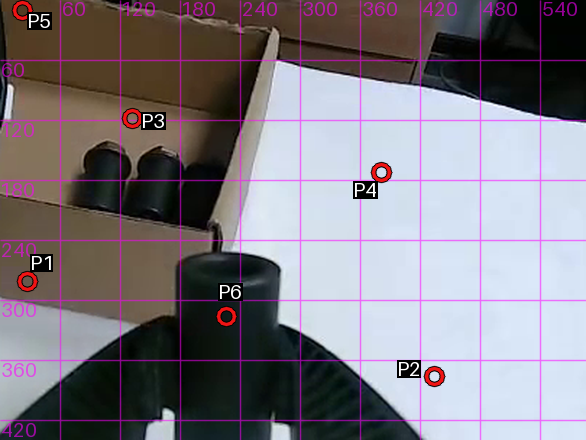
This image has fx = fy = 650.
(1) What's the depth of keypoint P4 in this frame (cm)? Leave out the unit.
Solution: 34.8
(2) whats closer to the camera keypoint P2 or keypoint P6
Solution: keypoint P6
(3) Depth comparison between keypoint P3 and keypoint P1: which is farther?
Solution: keypoint P3
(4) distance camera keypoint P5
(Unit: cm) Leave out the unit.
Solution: 33.6
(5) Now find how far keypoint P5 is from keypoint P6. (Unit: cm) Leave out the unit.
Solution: 28.3
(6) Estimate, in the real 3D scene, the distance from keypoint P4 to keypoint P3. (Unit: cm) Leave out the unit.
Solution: 13.6
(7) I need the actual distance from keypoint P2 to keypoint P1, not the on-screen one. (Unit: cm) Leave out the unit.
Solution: 15.7
